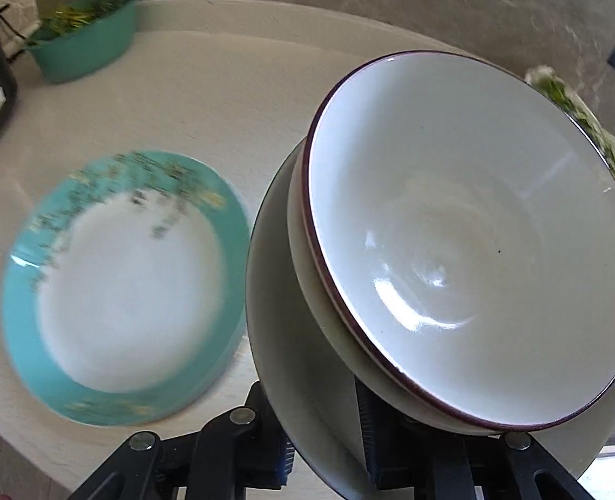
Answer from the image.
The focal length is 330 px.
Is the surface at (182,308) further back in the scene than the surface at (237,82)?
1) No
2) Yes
1

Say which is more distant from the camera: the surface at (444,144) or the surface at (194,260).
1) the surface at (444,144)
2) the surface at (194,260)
2

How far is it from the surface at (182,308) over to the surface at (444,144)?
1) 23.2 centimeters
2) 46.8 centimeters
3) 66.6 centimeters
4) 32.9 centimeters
1

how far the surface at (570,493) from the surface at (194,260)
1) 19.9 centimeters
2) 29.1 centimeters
2

